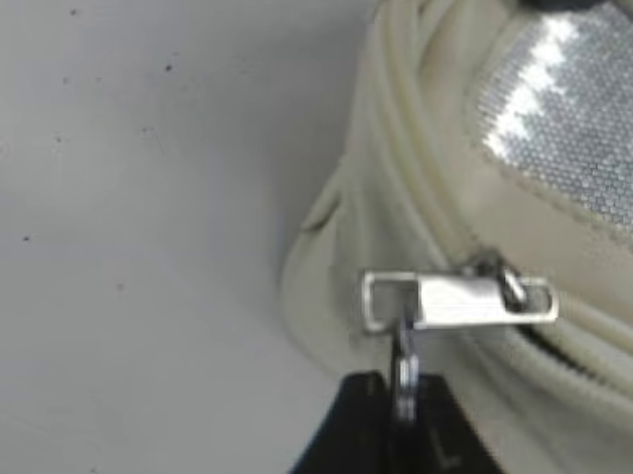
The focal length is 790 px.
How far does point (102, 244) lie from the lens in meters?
0.265

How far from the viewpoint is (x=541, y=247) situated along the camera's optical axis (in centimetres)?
12.1

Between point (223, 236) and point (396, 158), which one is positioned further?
point (223, 236)

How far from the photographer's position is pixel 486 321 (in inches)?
4.29

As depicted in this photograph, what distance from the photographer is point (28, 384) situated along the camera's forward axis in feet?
0.819

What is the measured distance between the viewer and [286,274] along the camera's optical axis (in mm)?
266

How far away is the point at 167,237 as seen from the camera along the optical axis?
0.877ft

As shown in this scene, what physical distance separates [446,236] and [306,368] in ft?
0.506

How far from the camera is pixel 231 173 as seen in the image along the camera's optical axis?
0.276 metres

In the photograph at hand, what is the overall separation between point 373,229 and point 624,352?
0.137 feet

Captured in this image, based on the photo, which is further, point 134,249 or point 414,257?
point 134,249

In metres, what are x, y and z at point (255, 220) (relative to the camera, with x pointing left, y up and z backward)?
(0.020, 0.006, -0.272)

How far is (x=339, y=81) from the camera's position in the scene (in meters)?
0.291

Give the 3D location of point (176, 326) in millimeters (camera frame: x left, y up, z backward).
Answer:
(44, -28, -259)

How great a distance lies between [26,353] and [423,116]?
0.180m

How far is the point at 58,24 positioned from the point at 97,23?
0.013m

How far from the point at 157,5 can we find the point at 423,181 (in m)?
0.210

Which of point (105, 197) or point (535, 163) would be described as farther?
point (105, 197)

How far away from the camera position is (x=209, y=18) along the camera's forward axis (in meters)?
0.294

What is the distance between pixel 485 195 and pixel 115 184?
177 mm

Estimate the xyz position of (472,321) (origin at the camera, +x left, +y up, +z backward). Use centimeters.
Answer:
(-2.2, -1.2, -10.9)
